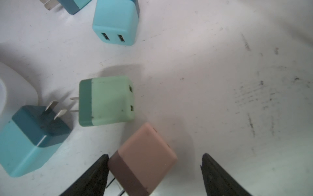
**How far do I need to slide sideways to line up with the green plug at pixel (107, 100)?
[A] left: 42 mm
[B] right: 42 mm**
[A]

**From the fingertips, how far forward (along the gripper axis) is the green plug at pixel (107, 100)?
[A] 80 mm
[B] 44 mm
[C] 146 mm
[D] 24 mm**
[D]

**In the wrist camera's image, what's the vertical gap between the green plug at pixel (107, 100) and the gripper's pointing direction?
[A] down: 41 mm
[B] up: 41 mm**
[B]

